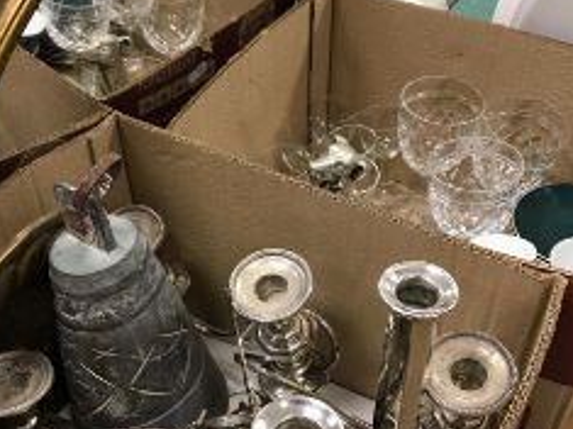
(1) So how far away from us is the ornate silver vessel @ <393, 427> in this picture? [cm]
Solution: 87.1 centimeters
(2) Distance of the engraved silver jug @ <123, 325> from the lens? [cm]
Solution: 85.9 centimeters
